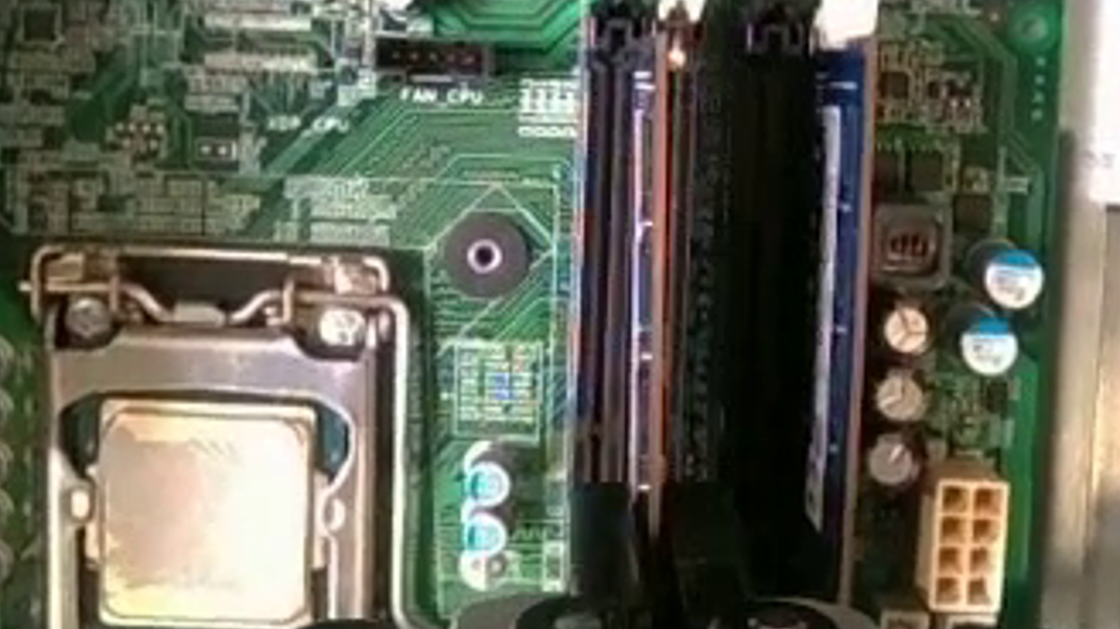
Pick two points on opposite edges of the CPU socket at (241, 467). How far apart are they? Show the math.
Real size ≈ 5.1 cm
Edge pixels: (47, 476), (409, 461)
Size in pixels = √((409 - 47)² + (476 - 461)²) = 362 px
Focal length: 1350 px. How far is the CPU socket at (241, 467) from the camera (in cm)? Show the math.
Depth = focal length · real size / size in pixels = 1350 · 5.1 / 362 = 19.0 cm
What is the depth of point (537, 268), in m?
0.192
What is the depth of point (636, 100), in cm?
16.3
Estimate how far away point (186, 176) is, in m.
0.191
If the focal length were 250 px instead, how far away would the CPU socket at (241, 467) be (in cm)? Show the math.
Depth = focal length · real size / size in pixels = 250 · 5.1 / 362 = 3.5 cm
